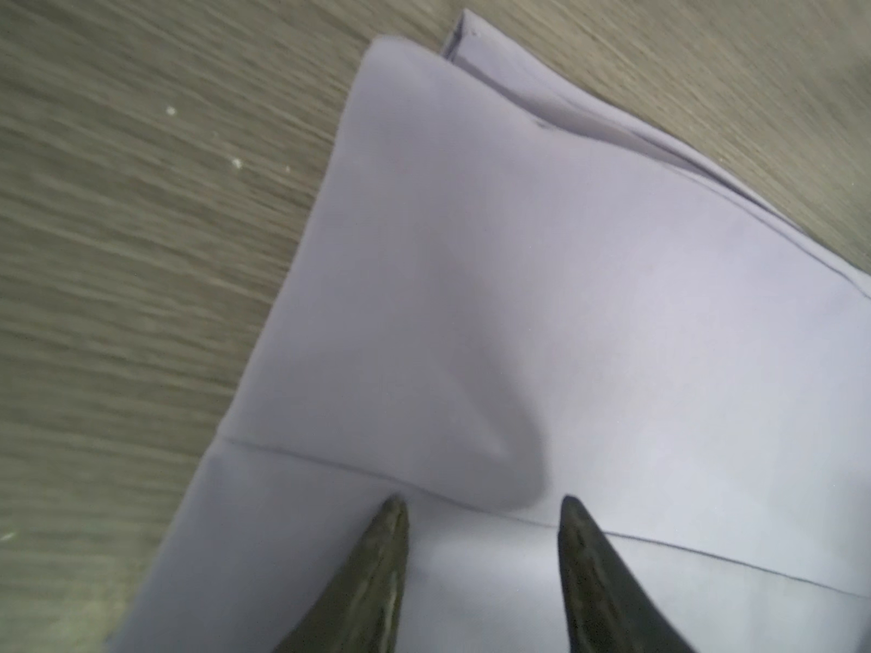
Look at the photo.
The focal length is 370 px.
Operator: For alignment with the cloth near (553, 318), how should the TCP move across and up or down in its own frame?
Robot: right: 2.4 cm; up: 3.6 cm
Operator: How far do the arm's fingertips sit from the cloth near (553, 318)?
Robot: 5.7 cm
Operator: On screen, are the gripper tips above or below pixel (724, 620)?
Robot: above
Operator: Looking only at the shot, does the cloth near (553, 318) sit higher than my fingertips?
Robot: yes
